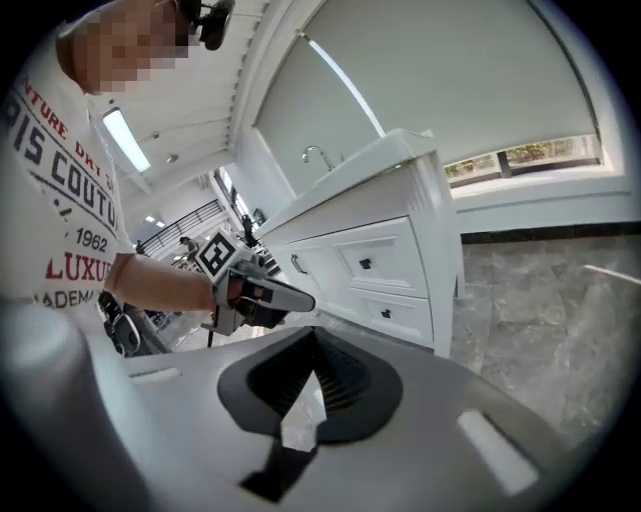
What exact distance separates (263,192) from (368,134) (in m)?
2.407

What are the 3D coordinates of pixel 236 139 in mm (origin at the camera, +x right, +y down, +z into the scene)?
(-1662, -2347, 2431)

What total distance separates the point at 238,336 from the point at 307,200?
172.0cm

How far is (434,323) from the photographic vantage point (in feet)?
1.195

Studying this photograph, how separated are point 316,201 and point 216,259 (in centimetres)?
28.2

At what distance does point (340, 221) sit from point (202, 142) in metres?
3.549

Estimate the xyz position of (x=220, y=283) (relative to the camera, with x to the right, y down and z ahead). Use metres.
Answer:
(-0.137, 0.041, 0.190)

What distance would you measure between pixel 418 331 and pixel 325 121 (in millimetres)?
2034

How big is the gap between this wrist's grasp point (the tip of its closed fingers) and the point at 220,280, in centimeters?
15.5

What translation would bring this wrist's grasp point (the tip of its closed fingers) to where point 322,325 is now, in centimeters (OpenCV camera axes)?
(3.4, 49.4, 98.8)

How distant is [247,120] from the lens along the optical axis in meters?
2.033

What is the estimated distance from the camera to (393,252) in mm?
347

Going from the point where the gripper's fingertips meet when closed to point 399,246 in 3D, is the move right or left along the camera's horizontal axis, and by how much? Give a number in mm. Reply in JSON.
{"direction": "right", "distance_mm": 193}

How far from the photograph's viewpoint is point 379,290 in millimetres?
456

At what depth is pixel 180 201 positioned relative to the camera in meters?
4.382

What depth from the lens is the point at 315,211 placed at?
0.469 m

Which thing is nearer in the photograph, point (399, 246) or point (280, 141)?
point (399, 246)

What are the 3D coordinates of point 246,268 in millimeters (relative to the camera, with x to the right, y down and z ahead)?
(-111, 22, 223)

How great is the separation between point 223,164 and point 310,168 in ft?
7.949

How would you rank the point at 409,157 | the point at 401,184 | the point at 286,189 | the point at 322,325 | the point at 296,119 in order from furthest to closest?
the point at 286,189
the point at 296,119
the point at 322,325
the point at 401,184
the point at 409,157

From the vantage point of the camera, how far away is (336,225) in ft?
1.462

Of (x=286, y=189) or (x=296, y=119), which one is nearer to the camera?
(x=296, y=119)

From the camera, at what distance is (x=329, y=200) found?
0.404m

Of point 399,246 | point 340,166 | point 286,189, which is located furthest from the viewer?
point 286,189

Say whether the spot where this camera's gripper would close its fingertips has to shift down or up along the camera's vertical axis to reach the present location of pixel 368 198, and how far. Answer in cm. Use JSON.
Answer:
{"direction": "up", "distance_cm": 17.8}

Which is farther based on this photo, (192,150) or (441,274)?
(192,150)

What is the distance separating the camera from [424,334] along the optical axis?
41.8cm
